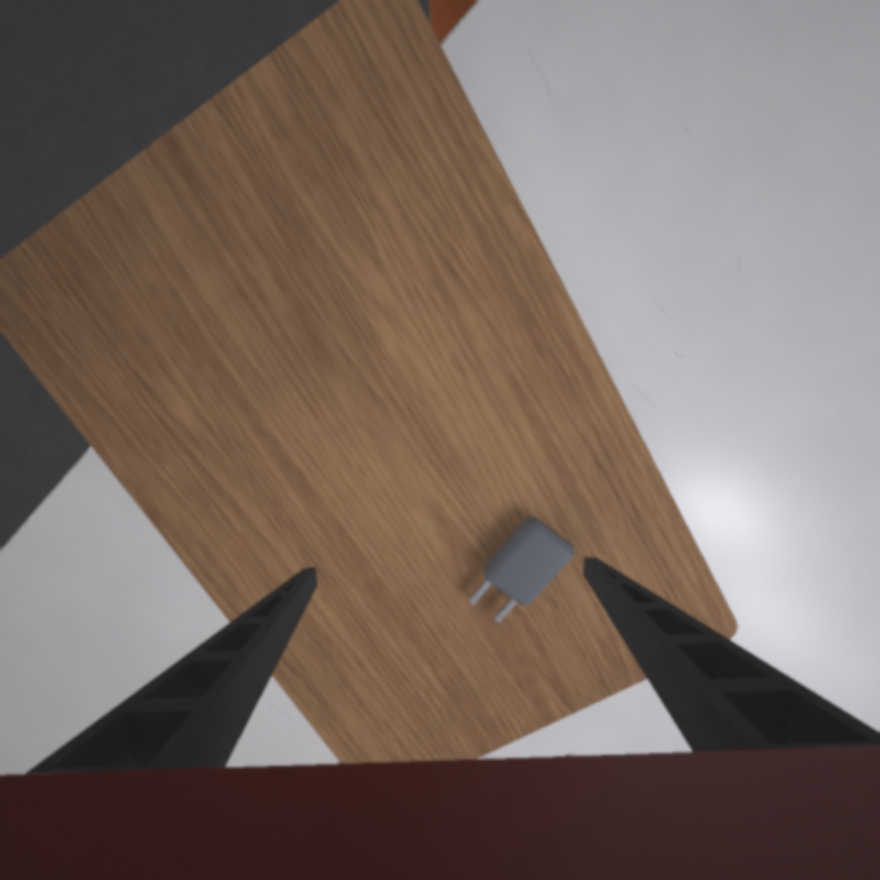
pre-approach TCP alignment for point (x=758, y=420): 16.9 centimetres right and 4.8 centimetres up
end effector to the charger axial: 6.7 centimetres
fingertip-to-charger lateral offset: 4.3 centimetres right
